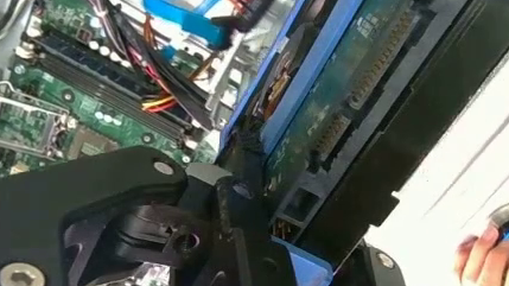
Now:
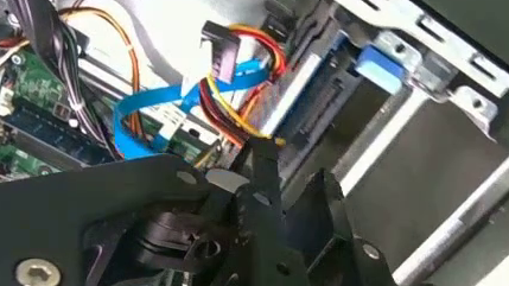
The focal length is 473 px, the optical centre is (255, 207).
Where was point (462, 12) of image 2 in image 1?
out of view
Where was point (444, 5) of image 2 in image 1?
out of view
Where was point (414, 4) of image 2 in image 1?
out of view
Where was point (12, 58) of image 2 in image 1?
out of view
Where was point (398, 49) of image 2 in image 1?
out of view
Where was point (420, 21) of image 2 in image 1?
out of view
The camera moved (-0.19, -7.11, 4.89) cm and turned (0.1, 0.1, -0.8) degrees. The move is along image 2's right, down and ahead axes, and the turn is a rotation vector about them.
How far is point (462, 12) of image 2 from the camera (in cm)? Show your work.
Match in image 1: out of view, so can't triangulate
Depth ~ 13.8 cm
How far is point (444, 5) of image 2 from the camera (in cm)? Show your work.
Match in image 1: out of view, so can't triangulate
Depth ~ 13.8 cm
